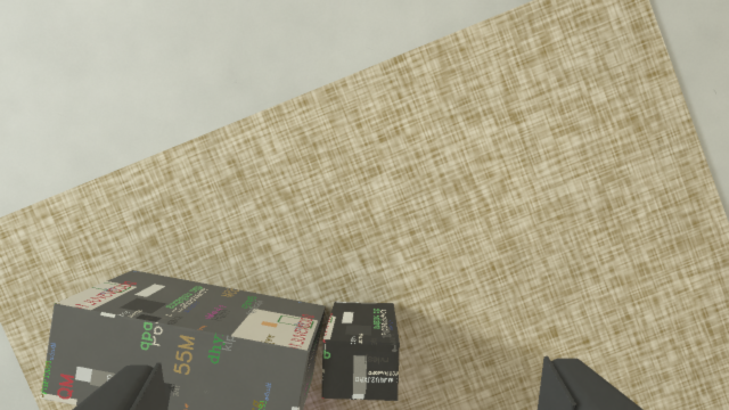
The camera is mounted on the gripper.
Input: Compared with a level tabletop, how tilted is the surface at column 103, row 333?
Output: 0°
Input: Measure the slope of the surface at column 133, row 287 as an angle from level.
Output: 90°
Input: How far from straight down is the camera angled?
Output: 4°
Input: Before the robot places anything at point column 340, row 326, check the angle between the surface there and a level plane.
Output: 90°
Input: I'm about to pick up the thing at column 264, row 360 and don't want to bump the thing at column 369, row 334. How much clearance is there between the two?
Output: 5 millimeters
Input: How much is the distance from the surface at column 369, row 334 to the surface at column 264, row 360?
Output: 50 millimeters
